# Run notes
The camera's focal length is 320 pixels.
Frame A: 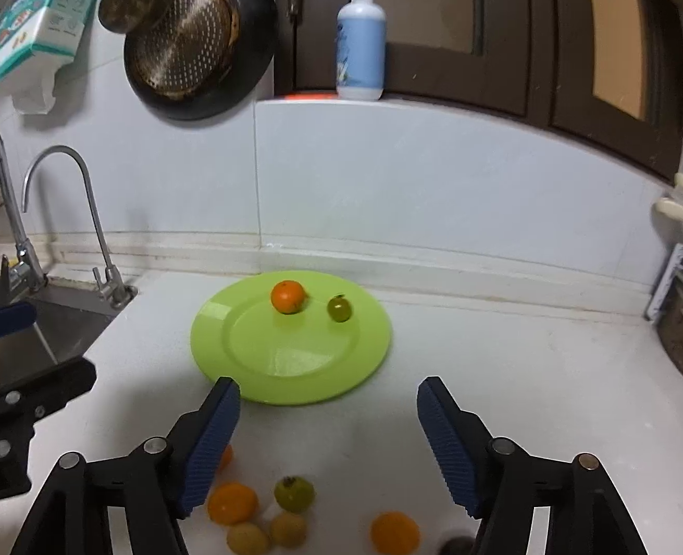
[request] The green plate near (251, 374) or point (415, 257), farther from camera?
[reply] Point (415, 257).
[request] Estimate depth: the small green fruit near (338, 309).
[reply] 14.5 inches.
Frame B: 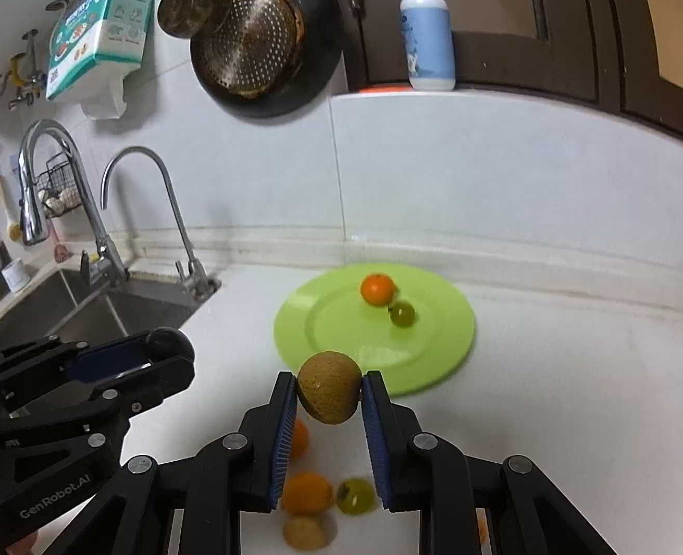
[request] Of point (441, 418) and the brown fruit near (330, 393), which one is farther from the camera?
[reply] Point (441, 418).
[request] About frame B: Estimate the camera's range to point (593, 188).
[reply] 11.9 inches.
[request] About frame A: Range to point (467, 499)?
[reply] 2.4 inches.
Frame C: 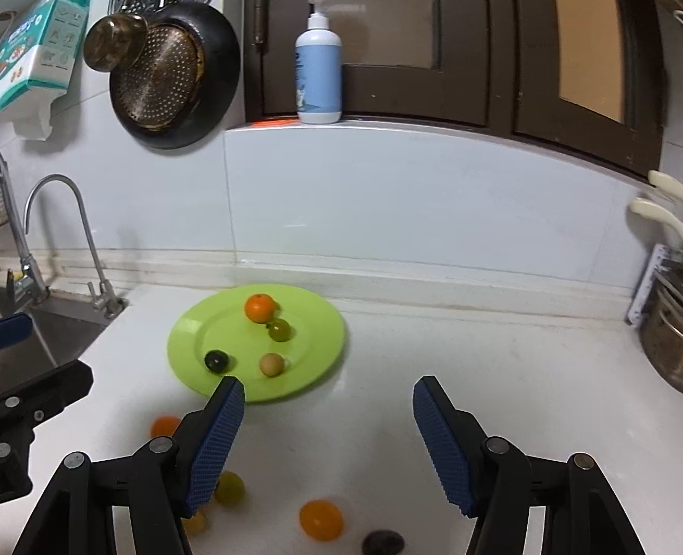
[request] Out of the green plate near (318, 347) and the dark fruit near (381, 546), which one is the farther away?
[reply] The green plate.
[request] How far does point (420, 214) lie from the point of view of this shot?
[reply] 16.6 inches.
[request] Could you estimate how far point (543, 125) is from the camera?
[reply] 15.2 inches.
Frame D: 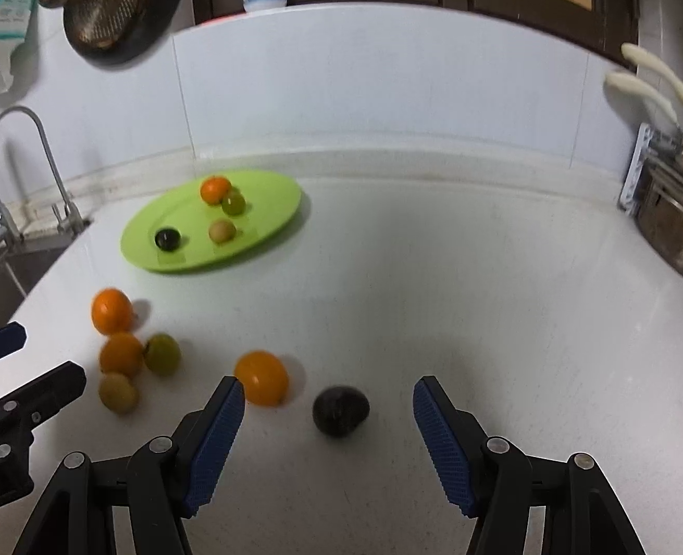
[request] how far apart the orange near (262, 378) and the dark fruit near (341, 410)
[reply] 1.9 inches.
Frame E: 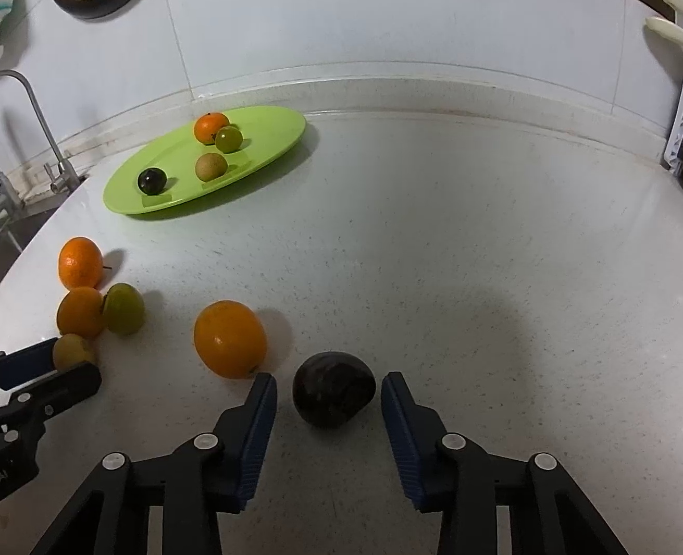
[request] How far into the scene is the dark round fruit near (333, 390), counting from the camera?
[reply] 4.1 inches.
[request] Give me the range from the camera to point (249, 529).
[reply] 3.5 inches.
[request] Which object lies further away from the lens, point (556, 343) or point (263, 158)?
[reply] Point (263, 158).
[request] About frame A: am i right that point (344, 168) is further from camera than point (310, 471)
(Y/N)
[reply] Y.
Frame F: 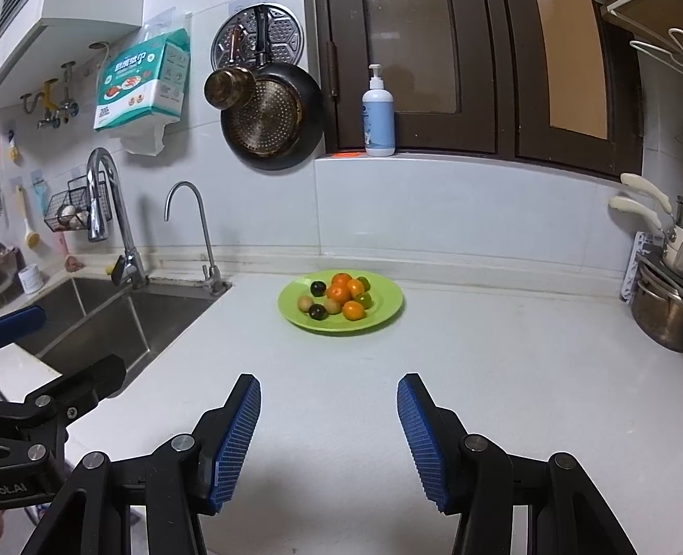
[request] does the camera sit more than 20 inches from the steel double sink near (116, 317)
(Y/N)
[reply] Y.
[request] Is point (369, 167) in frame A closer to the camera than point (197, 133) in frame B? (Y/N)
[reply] Y.
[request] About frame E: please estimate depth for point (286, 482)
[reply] 4.1 inches.
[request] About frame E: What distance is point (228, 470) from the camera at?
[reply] 2.5 inches.
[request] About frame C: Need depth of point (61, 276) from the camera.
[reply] 21.0 inches.
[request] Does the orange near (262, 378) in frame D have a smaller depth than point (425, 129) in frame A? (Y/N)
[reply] Y.
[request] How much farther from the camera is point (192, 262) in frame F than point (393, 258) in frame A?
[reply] 13.1 inches.
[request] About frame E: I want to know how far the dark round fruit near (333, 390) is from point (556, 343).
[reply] 4.5 inches.
